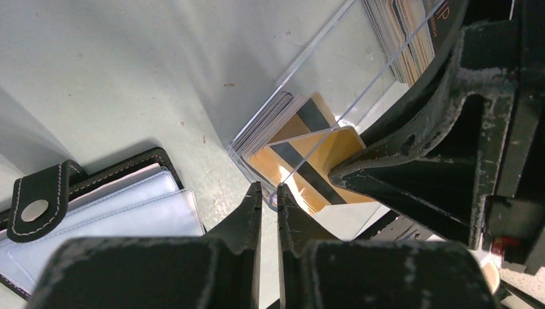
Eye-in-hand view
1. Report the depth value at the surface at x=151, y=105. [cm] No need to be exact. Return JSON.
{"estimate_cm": 15}
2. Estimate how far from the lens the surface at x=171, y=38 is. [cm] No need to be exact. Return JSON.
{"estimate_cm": 14}
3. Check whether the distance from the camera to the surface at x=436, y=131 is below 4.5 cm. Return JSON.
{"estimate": false}
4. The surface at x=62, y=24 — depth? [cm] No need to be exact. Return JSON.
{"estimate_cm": 12}
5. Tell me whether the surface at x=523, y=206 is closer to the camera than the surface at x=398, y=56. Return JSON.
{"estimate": true}
